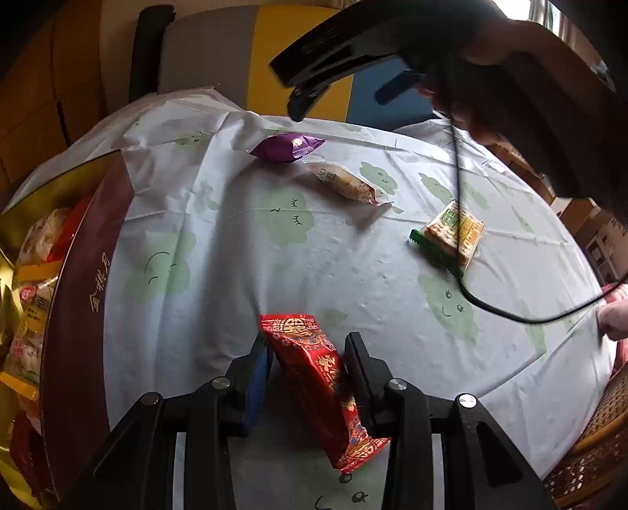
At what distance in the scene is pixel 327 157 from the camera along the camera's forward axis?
0.849 feet

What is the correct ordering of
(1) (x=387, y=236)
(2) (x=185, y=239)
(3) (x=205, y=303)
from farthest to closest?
1. (1) (x=387, y=236)
2. (2) (x=185, y=239)
3. (3) (x=205, y=303)

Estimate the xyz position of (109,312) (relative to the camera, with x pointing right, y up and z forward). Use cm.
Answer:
(-12.8, -2.4, 11.4)

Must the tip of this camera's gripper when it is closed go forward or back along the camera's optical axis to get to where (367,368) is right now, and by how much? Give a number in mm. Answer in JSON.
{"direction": "back", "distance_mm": 42}

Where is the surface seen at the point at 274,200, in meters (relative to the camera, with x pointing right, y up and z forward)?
(-0.028, 0.062, 0.194)

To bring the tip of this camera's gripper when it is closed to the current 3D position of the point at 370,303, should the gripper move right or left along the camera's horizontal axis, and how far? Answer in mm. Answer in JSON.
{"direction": "right", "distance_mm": 39}

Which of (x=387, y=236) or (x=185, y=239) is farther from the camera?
(x=387, y=236)

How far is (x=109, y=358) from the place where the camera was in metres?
0.099

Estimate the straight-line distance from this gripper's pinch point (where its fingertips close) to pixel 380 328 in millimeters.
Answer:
45

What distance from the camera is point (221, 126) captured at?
0.283 meters

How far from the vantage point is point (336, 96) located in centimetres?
70.7

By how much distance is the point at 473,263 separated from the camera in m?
0.196

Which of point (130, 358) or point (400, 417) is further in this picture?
point (130, 358)

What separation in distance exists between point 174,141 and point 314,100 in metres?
0.229

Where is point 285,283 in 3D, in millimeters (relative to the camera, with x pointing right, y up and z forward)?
(-14, -6, 148)

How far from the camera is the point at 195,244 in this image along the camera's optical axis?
0.161 m

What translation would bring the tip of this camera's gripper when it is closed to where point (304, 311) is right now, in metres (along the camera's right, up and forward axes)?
(-0.002, 0.013, 0.008)

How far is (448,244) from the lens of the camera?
7.01 inches

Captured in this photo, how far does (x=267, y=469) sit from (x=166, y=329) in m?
0.094

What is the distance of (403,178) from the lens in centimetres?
26.6

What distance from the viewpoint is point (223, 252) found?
0.522 ft

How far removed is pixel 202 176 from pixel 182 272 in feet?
0.366

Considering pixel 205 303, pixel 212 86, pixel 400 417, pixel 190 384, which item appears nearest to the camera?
pixel 400 417

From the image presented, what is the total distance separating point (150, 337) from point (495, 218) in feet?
1.371

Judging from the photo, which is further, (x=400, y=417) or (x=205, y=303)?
(x=205, y=303)

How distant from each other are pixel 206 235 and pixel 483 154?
81.9 cm

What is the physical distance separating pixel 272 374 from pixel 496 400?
0.154m
